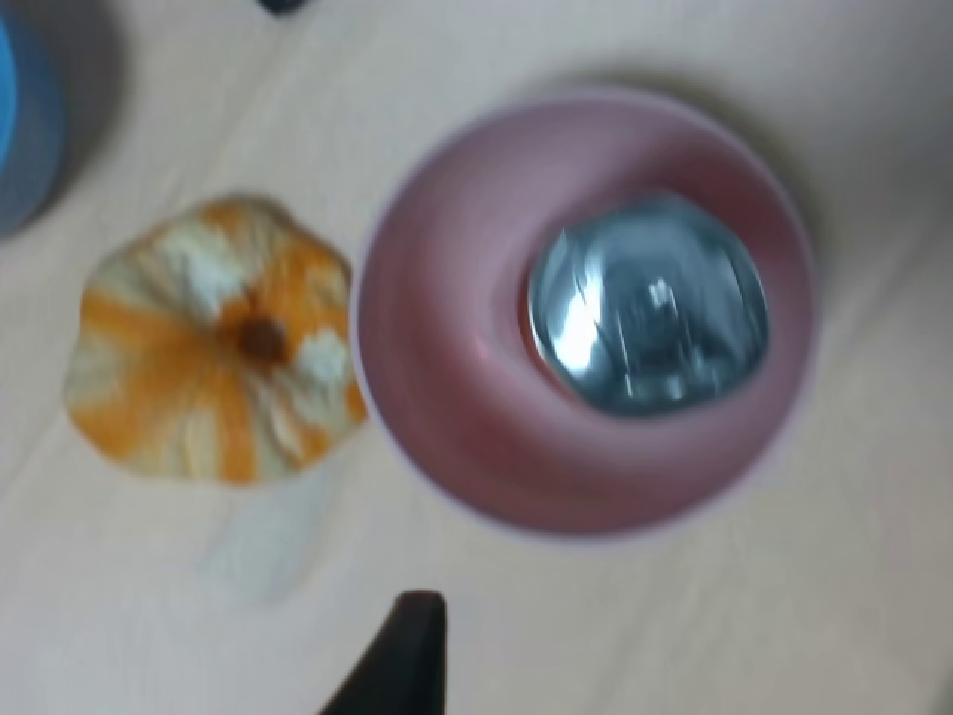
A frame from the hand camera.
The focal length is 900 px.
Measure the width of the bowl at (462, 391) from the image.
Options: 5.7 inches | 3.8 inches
5.7 inches
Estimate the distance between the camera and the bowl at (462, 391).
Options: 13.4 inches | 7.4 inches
13.4 inches
